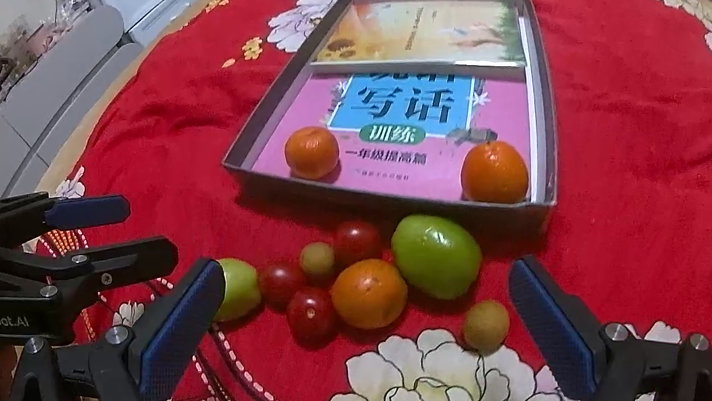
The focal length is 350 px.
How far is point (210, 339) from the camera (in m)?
0.192
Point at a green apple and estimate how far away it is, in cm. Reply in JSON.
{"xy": [436, 254], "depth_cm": 17.2}
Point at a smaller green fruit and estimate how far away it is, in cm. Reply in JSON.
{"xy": [243, 292], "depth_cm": 19.4}
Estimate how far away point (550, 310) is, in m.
0.078
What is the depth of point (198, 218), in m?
0.252
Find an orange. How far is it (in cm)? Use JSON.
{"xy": [495, 173], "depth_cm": 18.1}
